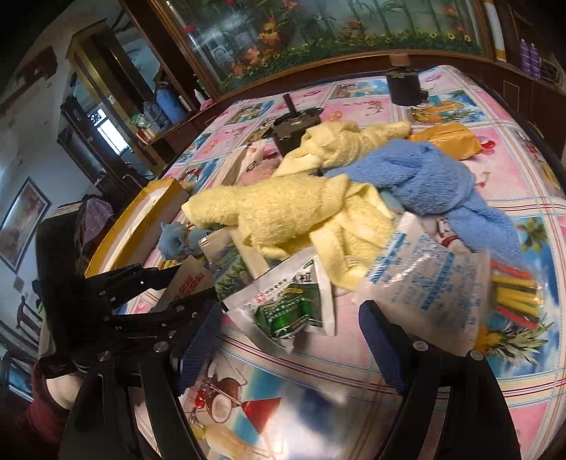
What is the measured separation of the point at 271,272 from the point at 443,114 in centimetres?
32.9

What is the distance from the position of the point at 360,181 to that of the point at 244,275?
0.113 meters

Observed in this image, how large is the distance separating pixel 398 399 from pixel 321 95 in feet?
1.766

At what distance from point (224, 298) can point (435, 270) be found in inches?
5.18

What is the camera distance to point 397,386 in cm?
5.9

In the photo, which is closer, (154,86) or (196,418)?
(196,418)

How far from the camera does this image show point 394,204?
14.3 centimetres

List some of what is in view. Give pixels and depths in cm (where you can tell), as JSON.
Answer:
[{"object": "blue towel", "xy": [425, 180], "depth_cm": 12.3}, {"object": "bag", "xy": [513, 294]}, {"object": "green-and-white sachet", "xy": [290, 304], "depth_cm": 13.0}, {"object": "orange packet", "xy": [446, 140], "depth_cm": 15.4}]

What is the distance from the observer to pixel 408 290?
107 mm

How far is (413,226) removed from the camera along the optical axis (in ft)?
0.389

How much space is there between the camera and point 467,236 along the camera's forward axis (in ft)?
0.399

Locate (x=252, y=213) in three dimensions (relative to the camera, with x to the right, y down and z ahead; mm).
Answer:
(-25, -21, 150)

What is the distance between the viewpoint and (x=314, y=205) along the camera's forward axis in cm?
13.9

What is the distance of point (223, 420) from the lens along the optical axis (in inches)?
4.62

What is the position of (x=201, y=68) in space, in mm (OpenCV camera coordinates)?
(-611, -1227, 1069)

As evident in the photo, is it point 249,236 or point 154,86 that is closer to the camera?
point 249,236

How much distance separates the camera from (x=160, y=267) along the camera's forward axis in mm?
258

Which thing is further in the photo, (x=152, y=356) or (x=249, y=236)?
(x=249, y=236)
